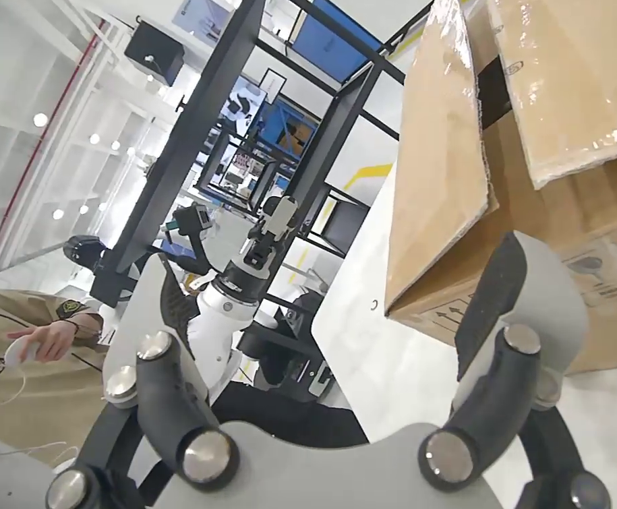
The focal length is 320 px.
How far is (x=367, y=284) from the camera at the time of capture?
57.5 cm

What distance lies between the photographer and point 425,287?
0.175 meters

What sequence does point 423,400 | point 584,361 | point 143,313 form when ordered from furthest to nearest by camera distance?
point 423,400, point 584,361, point 143,313

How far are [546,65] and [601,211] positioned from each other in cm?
7.5

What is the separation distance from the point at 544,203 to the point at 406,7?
369.6 cm

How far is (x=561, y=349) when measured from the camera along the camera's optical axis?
0.077 m

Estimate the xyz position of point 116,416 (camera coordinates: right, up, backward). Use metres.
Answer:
(-0.046, -0.039, -0.086)

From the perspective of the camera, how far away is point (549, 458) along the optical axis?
7.2 cm

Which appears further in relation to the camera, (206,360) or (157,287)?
(206,360)

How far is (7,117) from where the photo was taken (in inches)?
159.97

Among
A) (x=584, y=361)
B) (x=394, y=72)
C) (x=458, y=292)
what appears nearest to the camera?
(x=458, y=292)

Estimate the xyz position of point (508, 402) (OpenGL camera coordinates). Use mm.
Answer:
(41, -32, -65)

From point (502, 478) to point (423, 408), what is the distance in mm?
106

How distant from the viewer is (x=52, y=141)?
4.486 meters

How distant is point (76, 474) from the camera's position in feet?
0.239

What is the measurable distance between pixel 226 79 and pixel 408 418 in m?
0.891

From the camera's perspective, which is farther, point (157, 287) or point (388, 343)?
point (388, 343)

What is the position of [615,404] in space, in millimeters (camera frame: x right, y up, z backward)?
(210, -106, -204)

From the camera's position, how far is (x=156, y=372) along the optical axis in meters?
0.080

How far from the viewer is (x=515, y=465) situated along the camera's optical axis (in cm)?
25.2

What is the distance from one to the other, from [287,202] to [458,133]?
9.86 inches

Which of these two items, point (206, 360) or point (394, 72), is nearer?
point (206, 360)
